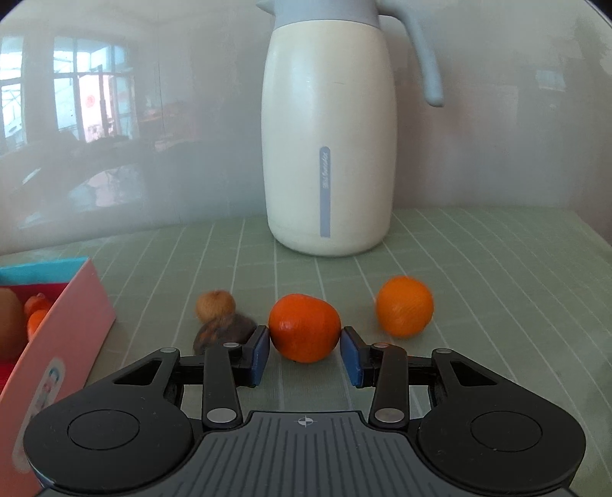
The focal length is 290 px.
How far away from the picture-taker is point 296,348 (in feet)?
0.434

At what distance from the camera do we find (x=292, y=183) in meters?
0.230

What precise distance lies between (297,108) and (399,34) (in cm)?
20.9

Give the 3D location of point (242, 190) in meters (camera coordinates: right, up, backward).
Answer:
(-0.081, 0.095, -0.352)

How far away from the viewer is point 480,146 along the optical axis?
33.4 centimetres

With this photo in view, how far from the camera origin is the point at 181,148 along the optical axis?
31.4 centimetres

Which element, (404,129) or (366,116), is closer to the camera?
(366,116)

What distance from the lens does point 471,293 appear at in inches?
8.24

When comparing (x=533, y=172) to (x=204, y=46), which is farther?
(x=533, y=172)

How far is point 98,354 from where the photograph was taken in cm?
16.1

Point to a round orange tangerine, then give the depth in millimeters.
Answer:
(304, 327), 131 millimeters

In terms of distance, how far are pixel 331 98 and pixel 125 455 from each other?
0.232 metres

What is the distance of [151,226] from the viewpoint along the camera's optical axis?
0.363 meters

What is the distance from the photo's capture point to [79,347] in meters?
0.139

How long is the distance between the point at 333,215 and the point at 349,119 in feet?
0.262

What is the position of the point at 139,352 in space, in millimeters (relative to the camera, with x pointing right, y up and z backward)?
(-115, -61, -168)

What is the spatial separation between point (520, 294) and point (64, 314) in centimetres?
34.8
